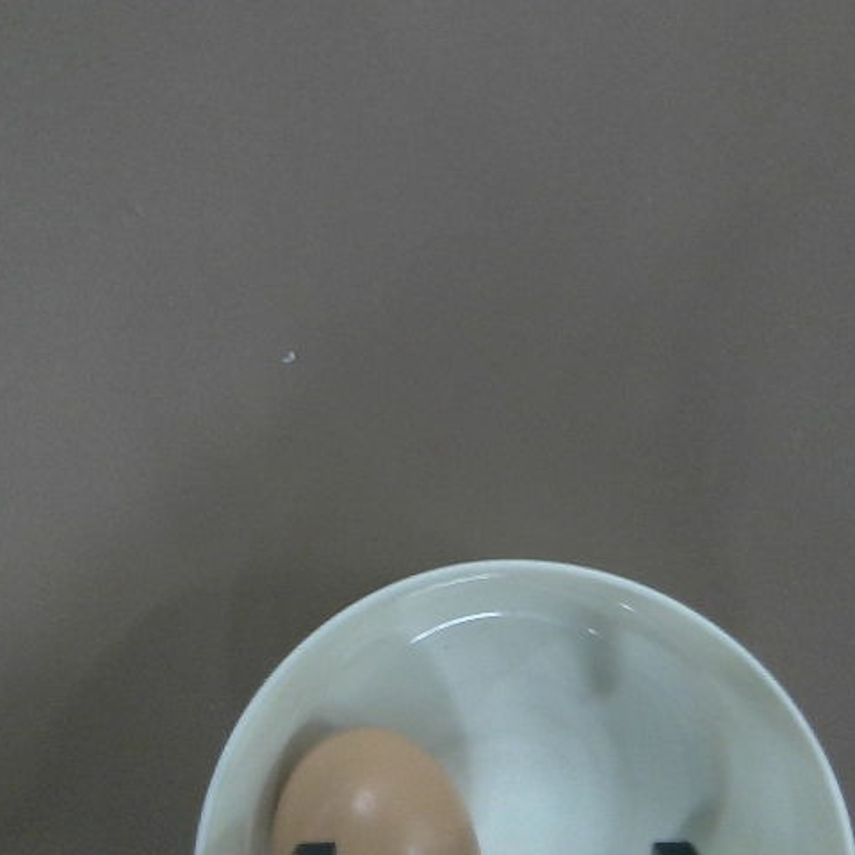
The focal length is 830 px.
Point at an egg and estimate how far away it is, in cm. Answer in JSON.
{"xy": [369, 793], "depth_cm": 15.9}
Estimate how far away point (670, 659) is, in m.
0.18
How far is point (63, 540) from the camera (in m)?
0.20
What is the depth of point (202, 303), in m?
0.20
